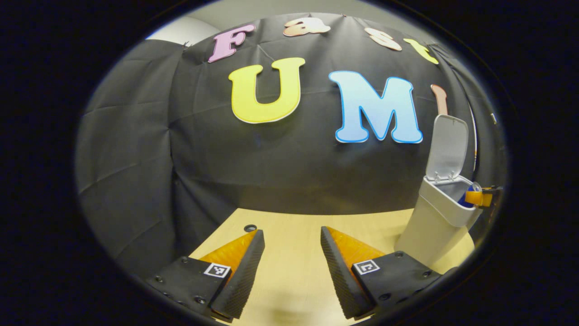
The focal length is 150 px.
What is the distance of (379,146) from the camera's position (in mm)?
465

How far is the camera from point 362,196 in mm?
544

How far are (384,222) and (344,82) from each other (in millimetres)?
683

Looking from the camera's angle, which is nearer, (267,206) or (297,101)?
(297,101)

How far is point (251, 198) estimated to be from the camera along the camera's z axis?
666mm

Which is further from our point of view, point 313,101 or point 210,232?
point 210,232

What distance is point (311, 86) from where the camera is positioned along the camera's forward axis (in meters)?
0.459

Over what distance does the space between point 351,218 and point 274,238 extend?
1.155 feet

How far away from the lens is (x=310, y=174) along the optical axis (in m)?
0.563

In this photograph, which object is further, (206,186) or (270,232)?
(206,186)

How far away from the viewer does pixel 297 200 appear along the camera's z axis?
2.010 ft

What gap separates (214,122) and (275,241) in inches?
25.17

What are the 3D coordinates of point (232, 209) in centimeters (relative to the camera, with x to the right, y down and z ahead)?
(-31.7, 26.6, 72.5)

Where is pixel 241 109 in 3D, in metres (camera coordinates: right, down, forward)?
(-0.197, -0.268, 0.532)

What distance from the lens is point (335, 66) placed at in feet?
1.343

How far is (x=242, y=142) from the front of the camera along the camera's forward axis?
0.585m

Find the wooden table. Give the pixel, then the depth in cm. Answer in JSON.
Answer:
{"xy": [289, 226], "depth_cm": 56.5}

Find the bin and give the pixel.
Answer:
(436,222)

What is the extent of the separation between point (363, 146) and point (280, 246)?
1.663ft
